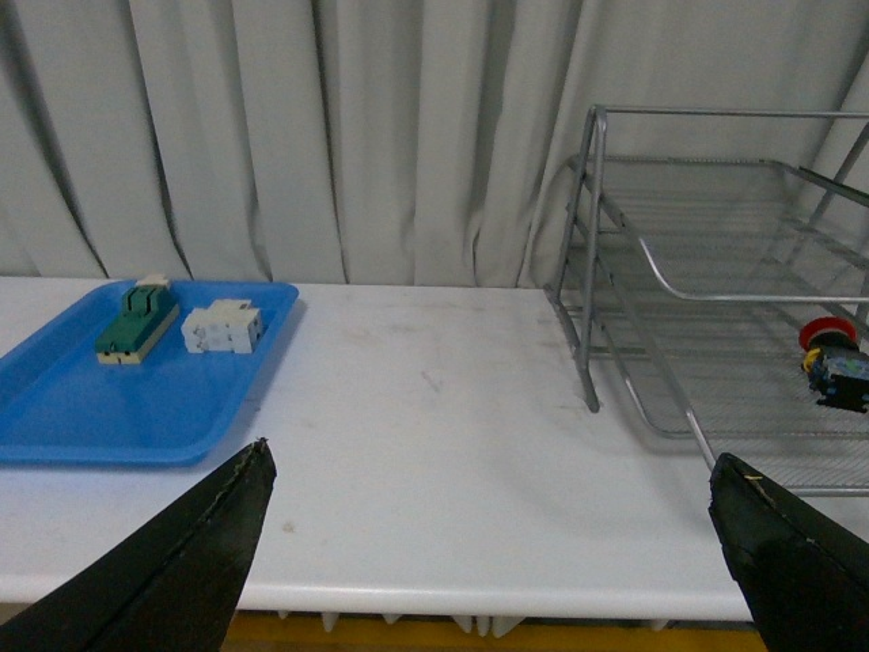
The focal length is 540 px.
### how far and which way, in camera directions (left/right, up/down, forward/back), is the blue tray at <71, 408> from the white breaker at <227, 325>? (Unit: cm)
left: 12.6, down: 8.2 and back: 7.1

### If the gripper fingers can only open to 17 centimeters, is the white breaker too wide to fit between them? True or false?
False

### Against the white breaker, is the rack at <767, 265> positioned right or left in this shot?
right

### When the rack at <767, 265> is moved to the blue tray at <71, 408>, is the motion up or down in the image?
down

